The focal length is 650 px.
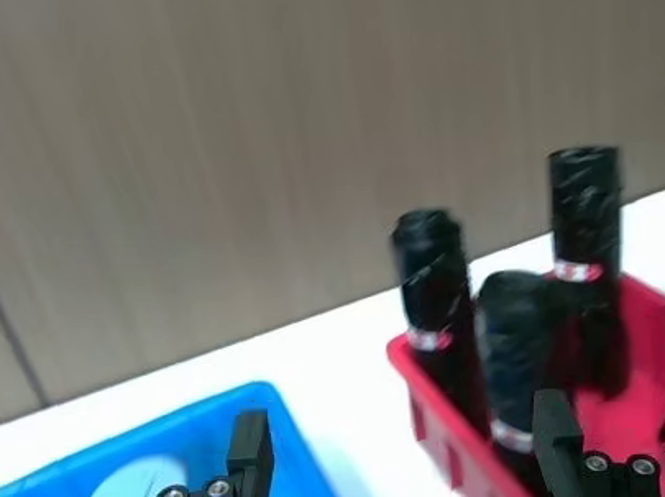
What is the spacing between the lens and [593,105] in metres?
0.611

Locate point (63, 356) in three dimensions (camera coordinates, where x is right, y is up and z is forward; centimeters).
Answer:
(-21.8, -8.7, 54.6)

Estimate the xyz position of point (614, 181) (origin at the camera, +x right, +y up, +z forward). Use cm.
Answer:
(17.7, 4.2, 39.2)

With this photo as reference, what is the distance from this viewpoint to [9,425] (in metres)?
0.551

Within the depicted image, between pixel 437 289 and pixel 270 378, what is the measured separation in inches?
8.86

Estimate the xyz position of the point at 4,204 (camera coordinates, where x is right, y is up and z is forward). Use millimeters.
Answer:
(-238, 33, 484)

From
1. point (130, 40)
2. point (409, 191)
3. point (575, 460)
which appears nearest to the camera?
point (575, 460)

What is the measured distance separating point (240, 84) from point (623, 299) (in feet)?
1.059

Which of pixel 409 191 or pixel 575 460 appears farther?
pixel 409 191

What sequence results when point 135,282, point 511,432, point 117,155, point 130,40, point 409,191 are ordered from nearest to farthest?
1. point 511,432
2. point 130,40
3. point 117,155
4. point 135,282
5. point 409,191

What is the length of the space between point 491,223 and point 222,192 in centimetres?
26.6

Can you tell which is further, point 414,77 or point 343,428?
point 414,77

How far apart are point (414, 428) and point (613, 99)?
392mm

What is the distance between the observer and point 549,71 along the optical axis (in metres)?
0.580

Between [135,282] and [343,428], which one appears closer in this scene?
[343,428]

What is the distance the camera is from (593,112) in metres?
0.614

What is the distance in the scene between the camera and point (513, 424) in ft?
0.986

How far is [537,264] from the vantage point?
23.94 inches

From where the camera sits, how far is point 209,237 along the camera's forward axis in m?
0.543

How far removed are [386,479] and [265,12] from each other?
345 mm

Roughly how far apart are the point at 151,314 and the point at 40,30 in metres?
0.237

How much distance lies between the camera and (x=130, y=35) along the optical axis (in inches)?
18.23

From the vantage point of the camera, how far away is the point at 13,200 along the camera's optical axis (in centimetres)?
48.5
